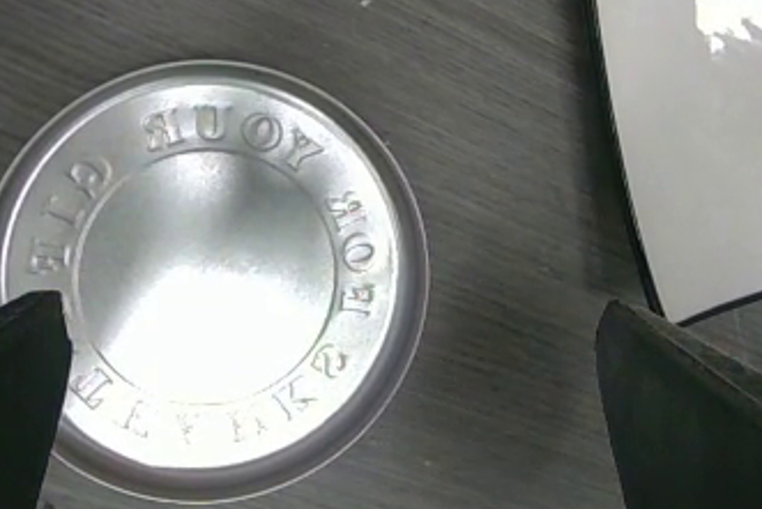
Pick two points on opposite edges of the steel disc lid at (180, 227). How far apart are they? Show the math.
Physical span ≈ 14.0 cm
Edges: (103, 88), (314, 466)
Apparent span = sqrt((314 - 103)^2 + (466 - 88)^2) = 433 px
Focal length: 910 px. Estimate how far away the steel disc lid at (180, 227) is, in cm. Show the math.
Depth = focal length * physical span / apparent span = 910 * 14.0 / 433 = 29.4 cm
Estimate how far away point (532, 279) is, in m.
0.313
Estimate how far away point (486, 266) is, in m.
0.309
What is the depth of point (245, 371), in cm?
29.4
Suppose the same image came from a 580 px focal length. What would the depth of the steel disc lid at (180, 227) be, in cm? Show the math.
Depth = focal length * physical span / apparent span = 580 * 14.0 / 433 = 18.8 cm
